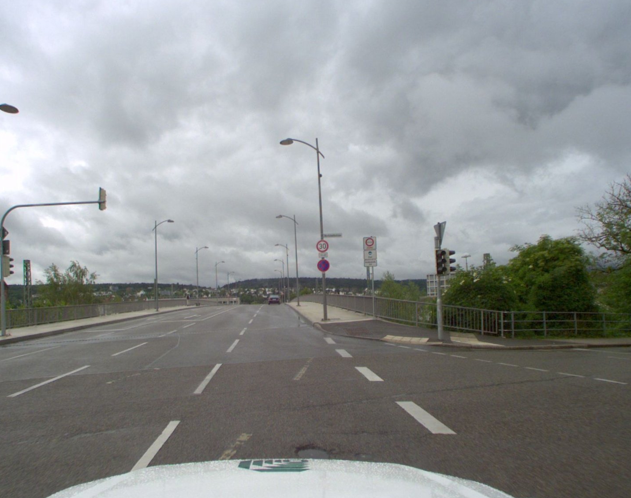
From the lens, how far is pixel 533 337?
17970mm

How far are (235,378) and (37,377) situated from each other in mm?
4221

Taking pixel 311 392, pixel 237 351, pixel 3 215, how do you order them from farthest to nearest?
pixel 3 215
pixel 237 351
pixel 311 392

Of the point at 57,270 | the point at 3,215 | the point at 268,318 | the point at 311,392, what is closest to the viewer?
the point at 311,392

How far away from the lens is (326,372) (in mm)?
8612

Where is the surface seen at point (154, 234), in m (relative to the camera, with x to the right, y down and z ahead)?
(-15.43, -1.36, 39.57)

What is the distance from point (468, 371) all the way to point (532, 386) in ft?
4.82

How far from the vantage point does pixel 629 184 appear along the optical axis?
41.9 metres

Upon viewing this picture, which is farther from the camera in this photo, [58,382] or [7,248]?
[7,248]

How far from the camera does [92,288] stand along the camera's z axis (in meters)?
43.3

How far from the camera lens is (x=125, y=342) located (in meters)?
13.9

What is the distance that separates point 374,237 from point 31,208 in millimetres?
14950

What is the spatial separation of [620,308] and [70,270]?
46.1m

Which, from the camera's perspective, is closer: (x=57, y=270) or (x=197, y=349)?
(x=197, y=349)

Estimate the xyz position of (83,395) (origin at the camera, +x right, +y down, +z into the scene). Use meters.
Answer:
(-3.82, 2.35, 6.41)

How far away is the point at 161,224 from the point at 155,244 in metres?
1.94

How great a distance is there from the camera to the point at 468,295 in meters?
18.5

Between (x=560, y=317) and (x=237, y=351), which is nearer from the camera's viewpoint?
(x=237, y=351)

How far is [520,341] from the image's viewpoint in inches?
609

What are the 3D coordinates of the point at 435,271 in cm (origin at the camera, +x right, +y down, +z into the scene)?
(379, 79, 1448)

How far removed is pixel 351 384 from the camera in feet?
23.9

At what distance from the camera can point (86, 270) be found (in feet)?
141

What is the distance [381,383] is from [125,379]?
4755 mm
